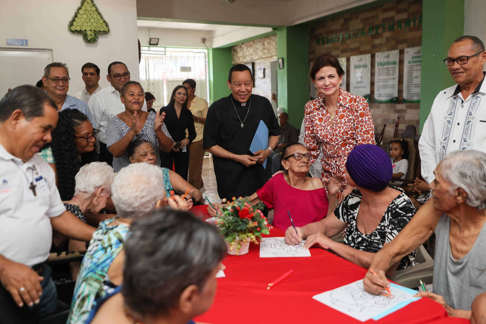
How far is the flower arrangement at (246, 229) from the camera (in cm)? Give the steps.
Opposite edges: (240, 196), (240, 255)
Physical span across the line of sight ≈ 30.6 cm
Span in pixels = 255 − 196 = 59 px
Focal length ≈ 390 px
Distance = focal length × physical span / span in pixels = 390 × 30.6 / 59 = 202.3 cm
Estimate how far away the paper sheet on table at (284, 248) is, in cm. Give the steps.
Opposite edges: (259, 250), (308, 249)
Physical span across the line of sight ≈ 27.3 cm
Span in pixels = √((308 − 259)² + (250 − 249)²) = 49 px
Distance = focal length × physical span / span in pixels = 390 × 27.3 / 49 = 217.3 cm
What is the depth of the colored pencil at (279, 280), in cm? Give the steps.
Opposite edges: (266, 288), (293, 270)
Physical span across the line of sight ≈ 14.5 cm
Span in pixels = √((293 − 266)² + (288 − 270)²) = 32 px
Distance = focal length × physical span / span in pixels = 390 × 14.5 / 32 = 176.7 cm
